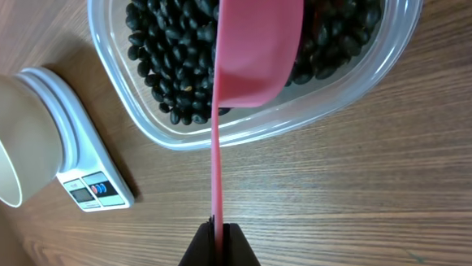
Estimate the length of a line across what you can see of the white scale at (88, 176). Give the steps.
Physical span ≈ 21.3 cm
Edges: (28, 68), (108, 209)
Span in the image = √((108 − 28)² + (209 − 68)²) = 162 px
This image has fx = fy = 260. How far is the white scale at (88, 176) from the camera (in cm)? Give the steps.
Depth = focal length × physical span ÷ span in the image = 260 × 21.3 ÷ 162 = 34.2 cm
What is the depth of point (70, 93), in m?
0.321
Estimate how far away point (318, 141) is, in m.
0.192
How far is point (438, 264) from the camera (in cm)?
18.2
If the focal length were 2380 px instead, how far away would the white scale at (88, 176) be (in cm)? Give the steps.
Depth = focal length × physical span ÷ span in the image = 2380 × 21.3 ÷ 162 = 312.9 cm
